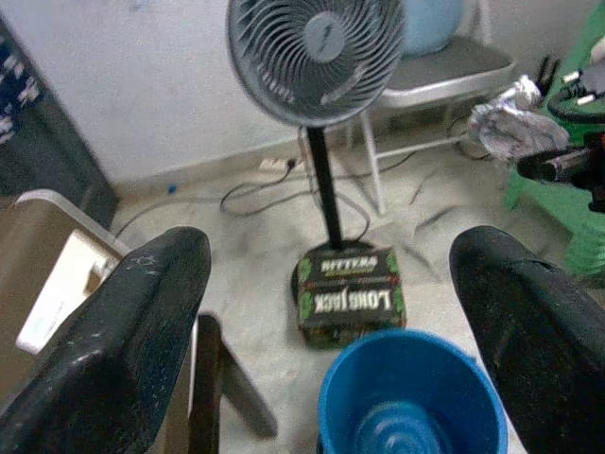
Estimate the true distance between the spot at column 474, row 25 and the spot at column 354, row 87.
33.2 inches
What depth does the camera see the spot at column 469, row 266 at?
3.6 inches
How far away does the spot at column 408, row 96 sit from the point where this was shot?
38.1 inches
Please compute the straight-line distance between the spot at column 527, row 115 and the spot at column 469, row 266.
11.2 inches
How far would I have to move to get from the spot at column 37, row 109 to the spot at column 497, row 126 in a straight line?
47.4 inches
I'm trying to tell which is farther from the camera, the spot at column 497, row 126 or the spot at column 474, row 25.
the spot at column 474, row 25
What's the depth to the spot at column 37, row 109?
42.2 inches
